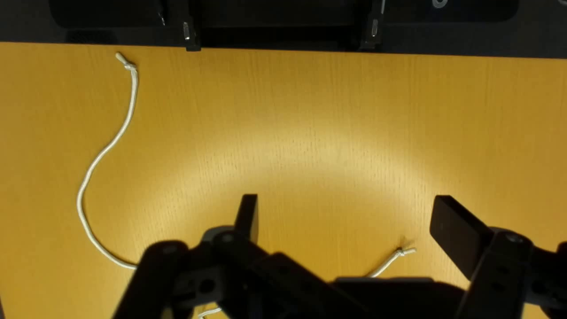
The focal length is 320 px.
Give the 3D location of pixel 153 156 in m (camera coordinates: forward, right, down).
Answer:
(0.463, -0.187, -0.007)

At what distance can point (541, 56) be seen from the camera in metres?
0.437

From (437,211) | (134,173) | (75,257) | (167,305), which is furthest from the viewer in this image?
(75,257)

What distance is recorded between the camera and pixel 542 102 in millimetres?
445

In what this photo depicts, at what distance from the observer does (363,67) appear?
435 mm

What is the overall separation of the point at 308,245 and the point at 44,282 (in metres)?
0.435

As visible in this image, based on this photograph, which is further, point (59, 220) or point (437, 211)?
point (59, 220)

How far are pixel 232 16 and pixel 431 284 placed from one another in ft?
1.343

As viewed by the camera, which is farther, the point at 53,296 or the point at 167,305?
the point at 53,296

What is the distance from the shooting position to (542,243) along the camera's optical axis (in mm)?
510

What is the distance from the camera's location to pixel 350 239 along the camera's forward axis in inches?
19.93

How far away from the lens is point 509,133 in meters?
0.458

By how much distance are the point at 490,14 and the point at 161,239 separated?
0.563 meters

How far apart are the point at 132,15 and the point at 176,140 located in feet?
0.558

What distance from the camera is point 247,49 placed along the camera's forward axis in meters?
0.426

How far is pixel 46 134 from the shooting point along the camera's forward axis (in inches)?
17.80

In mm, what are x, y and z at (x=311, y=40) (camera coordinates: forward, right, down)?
(432, 34, -161)

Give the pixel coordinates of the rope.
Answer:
[80, 199]
